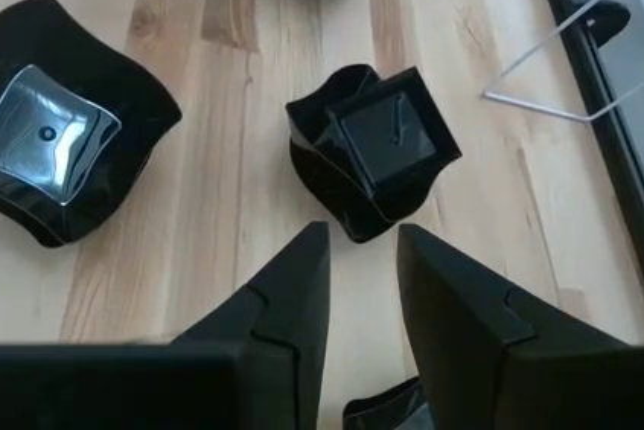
Input: Looking at the picture, is the squarish plate at (373, 147) to the right or to the left of the fingertips?
Output: right
Input: Relative to the gripper, is the wavy-edged plate at (35, 141) on the left side?
Output: Yes.
